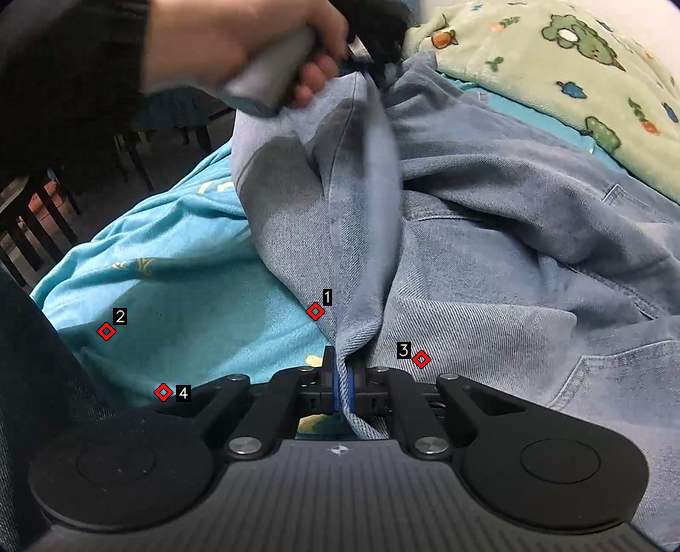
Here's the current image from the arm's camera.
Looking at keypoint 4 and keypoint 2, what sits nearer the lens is keypoint 4.
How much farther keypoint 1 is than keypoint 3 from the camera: 4.1 centimeters.
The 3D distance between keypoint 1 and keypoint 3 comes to 6.5 centimeters.
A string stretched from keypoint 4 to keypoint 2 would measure 8.5 centimeters.
